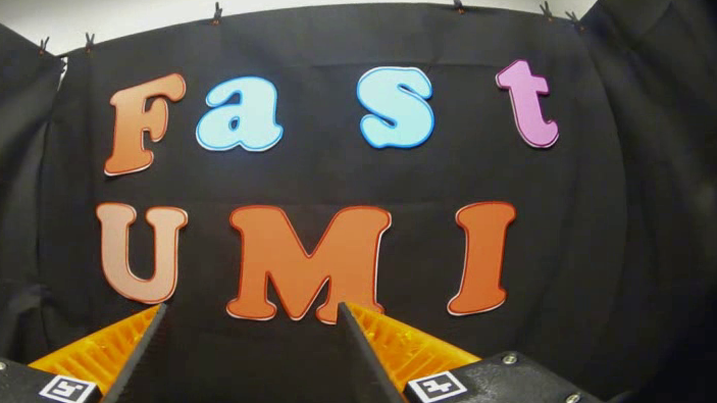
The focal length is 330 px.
Is the black cloth wall at (309,44) less than 39 cm out from the lens? Reply YES or NO. NO
For this image, is the spot at (260,302) less than 100 cm away from the camera? Reply YES or NO. YES
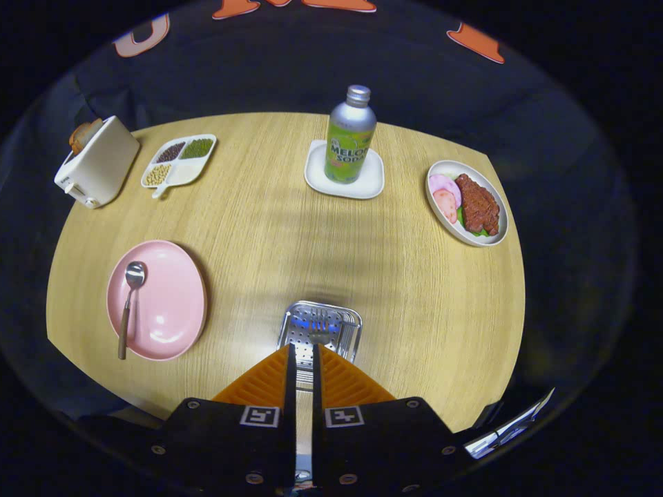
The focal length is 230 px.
Is the wooden table at (273,227) less than 10 cm out from the lens? Reply YES or NO. NO
For this image, is the white square saucer at (368,185) less than 20 cm away from the camera? Reply YES or NO. NO
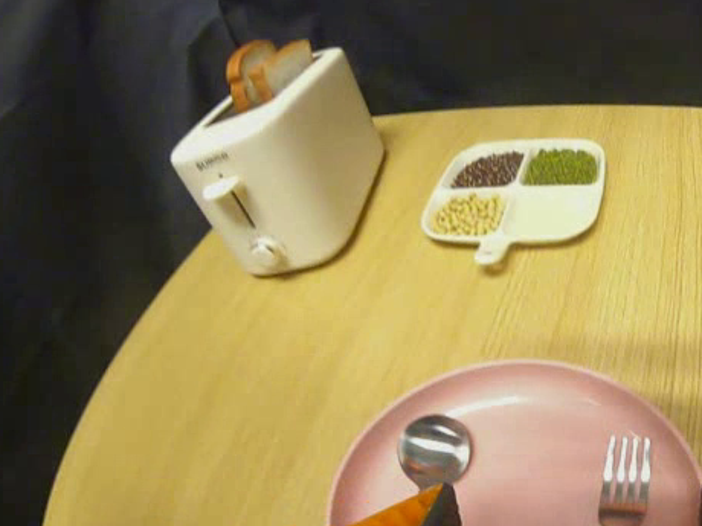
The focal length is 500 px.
Is the round pink plate at (519,439) less than 14 cm out from the lens? Reply YES or NO. NO
For this image, is the cream toaster at (283,165) less than 20 cm away from the camera? Reply YES or NO. NO
